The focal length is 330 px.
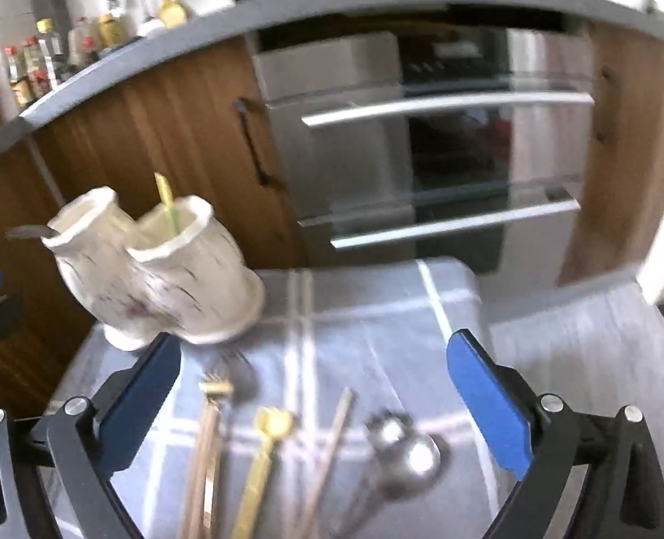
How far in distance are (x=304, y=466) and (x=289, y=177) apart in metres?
0.429

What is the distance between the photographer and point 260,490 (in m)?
0.188

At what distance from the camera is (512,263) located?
0.659 meters

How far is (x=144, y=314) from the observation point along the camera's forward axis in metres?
0.265

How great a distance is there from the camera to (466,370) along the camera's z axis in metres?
0.096

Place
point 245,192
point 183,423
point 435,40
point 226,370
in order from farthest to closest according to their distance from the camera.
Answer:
point 245,192 > point 435,40 > point 226,370 > point 183,423

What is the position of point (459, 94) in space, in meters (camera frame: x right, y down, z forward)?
(0.199, -0.261, 0.432)

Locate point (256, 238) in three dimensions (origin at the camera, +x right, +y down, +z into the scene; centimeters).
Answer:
(-13.7, -5.7, 59.6)

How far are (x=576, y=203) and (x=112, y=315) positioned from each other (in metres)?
0.738

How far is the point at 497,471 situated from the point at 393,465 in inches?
2.84

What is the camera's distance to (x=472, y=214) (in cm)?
57.9

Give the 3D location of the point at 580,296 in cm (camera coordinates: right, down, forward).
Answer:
(72.3, 9.3, 77.0)

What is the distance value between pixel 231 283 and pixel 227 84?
320 millimetres

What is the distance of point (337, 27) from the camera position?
0.405 metres

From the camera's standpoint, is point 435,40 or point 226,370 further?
point 435,40

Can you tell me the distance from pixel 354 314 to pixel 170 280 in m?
0.160

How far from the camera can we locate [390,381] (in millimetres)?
244

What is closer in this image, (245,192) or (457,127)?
(457,127)

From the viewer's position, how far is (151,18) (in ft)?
2.240

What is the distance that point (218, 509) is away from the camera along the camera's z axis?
0.181 m

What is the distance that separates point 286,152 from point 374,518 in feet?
1.569

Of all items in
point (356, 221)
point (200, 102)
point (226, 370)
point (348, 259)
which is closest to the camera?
point (226, 370)

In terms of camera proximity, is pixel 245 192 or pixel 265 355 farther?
pixel 245 192
